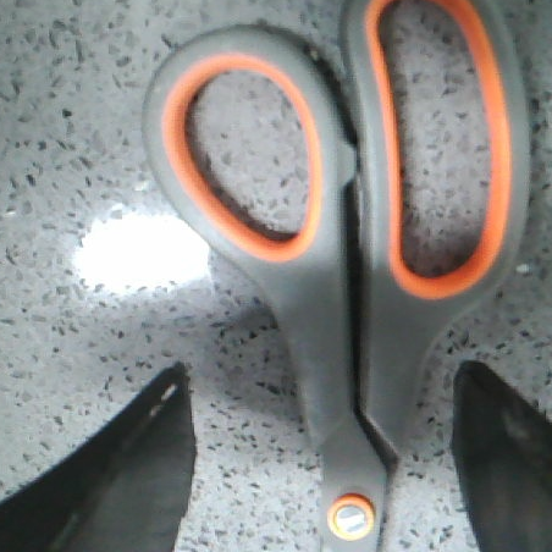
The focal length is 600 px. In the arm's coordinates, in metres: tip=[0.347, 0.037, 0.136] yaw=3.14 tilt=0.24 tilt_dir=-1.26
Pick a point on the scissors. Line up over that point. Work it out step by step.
Scissors: at (359, 351)
Going straight down, the gripper lands at: (330, 381)
Error right in the image ≈ 0.007 m
Error up in the image ≈ 0.006 m
Image right, in the arm's axes = (cos(yaw), sin(yaw)) = (cos(3.14), sin(3.14)) = (-1.000, 0.002)
Image up, in the arm's axes = (-sin(yaw), cos(yaw)) = (-0.002, -1.000)
Move = error right × image right + error up × image up = 0.007 × (-1.000, 0.002) + 0.006 × (-0.002, -1.000) = (-0.007, -0.006) m
New position = tip + move = (0.347, 0.037) + (-0.007, -0.006) = (0.340, 0.031) m
Length of the move = √((-0.007)² + (-0.006)²) = 0.009 m
Lined up before moving (within 0.02 m)? 0.009 < 0.02, so yes
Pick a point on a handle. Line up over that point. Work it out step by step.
Handle: at (408, 307)
Going straight down, the gripper lands at: (330, 381)
Error right in the image ≈ 0.018 m
Error up in the image ≈ 0.017 m
Image right, in the arm's axes = (cos(yaw), sin(yaw)) = (cos(3.14), sin(3.14)) = (-1.000, 0.002)
Image up, in the arm's axes = (-sin(yaw), cos(yaw)) = (-0.002, -1.000)
Move = error right × image right + error up × image up = 0.018 × (-1.000, 0.002) + 0.017 × (-0.002, -1.000) = (-0.018, -0.017) m
New position = tip + move = (0.347, 0.037) + (-0.018, -0.017) = (0.329, 0.020) m
Length of the move = √((-0.018)² + (-0.017)²) = 0.025 m
Lined up before moving (within 0.02 m)? 0.025 ≥ 0.02, so no
